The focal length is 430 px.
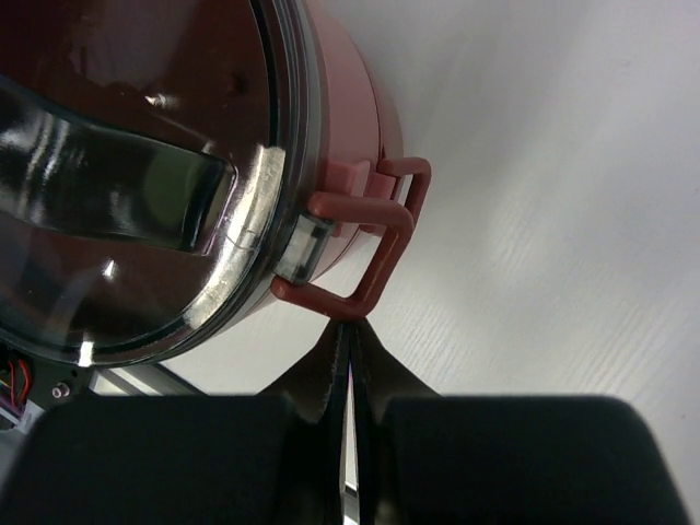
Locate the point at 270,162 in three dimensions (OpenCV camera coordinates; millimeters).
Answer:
(-20, -25, 104)

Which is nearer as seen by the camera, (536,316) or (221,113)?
(221,113)

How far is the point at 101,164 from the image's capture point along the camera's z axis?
8.9cm

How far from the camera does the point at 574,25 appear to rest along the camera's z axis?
0.232 metres

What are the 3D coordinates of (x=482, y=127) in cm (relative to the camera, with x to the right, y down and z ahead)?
(7.6, -8.3, 25.4)

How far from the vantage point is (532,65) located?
24.1 centimetres

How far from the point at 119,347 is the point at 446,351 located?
0.685ft

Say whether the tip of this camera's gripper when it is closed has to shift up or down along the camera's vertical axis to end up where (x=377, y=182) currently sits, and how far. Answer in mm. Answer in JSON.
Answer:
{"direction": "up", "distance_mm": 53}

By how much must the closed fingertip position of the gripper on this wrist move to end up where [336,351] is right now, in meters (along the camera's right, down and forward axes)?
(-0.003, 0.001, -0.044)

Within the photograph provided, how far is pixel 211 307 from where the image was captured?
0.115 metres

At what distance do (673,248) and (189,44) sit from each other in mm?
262

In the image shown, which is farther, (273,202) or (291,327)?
(291,327)

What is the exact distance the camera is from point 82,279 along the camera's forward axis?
128 mm

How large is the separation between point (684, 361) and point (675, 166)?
0.371ft

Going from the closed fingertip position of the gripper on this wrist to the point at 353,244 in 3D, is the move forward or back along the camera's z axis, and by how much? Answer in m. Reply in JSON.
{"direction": "forward", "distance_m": 0.138}

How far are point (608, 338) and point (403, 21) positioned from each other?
0.227 meters

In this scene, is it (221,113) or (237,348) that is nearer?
(221,113)

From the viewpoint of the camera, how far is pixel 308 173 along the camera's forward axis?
10.8cm

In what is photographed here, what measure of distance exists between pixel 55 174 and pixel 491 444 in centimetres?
9.4

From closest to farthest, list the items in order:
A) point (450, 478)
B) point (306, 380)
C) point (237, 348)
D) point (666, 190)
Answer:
1. point (450, 478)
2. point (306, 380)
3. point (666, 190)
4. point (237, 348)

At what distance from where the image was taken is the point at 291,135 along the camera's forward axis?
103 mm

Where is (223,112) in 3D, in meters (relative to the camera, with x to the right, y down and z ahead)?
(-0.034, -0.040, 0.109)

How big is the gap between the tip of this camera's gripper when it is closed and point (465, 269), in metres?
0.143

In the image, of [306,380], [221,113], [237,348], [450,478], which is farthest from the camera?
[237,348]

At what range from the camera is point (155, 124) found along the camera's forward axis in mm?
119

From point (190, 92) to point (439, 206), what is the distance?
183mm

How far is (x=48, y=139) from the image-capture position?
8.4cm
